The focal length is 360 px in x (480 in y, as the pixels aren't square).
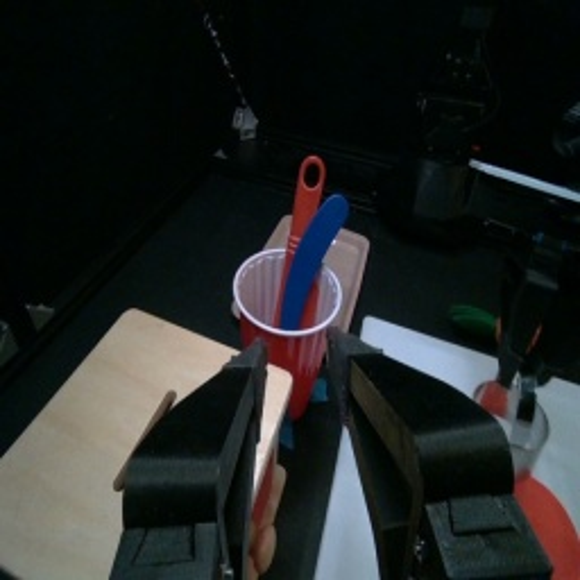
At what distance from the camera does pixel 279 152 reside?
774 millimetres

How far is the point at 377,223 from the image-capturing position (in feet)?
2.030

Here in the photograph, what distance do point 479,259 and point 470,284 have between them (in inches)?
2.52

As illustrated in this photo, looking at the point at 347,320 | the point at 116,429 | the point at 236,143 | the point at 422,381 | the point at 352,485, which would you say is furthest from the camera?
the point at 236,143

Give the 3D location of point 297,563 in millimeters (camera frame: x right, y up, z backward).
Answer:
(4, -161, -281)

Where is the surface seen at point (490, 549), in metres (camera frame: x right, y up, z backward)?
(0.037, -0.035, -0.065)

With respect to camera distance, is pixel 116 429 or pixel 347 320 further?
pixel 347 320

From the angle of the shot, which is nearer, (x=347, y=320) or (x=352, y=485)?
(x=352, y=485)

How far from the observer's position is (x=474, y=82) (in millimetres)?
576

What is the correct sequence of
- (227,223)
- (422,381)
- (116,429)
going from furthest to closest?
(227,223) → (116,429) → (422,381)

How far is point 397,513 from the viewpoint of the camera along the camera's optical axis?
102mm

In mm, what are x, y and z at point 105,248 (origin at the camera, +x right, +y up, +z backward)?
(-266, 50, -500)

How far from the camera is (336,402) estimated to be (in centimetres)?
37.9

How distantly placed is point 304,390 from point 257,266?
0.103 meters

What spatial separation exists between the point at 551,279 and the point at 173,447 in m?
0.288

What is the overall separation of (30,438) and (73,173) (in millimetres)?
293

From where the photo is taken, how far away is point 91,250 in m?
0.476

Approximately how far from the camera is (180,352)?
0.271m

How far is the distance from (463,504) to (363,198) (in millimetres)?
611

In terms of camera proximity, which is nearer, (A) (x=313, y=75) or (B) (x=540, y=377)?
(B) (x=540, y=377)

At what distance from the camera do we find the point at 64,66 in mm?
389

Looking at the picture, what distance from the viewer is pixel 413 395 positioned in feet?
0.290
